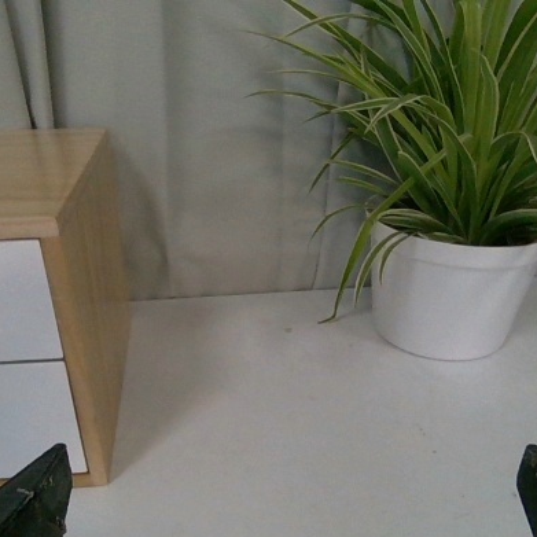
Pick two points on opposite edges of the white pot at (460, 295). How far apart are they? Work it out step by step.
Real span ≈ 14.2 cm
Edges: (373, 289), (522, 301)
Span in the image = √((522 − 373)² + (301 − 289)²) = 149 px
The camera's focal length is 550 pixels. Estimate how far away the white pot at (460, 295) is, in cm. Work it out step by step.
Depth = focal length × real span ÷ span in the image = 550 × 14.2 ÷ 149 = 52.4 cm
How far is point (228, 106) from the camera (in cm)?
55.7
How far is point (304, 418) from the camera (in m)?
0.48
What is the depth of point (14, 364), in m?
0.34
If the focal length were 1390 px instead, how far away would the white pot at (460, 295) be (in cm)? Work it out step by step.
Depth = focal length × real span ÷ span in the image = 1390 × 14.2 ÷ 149 = 132.5 cm
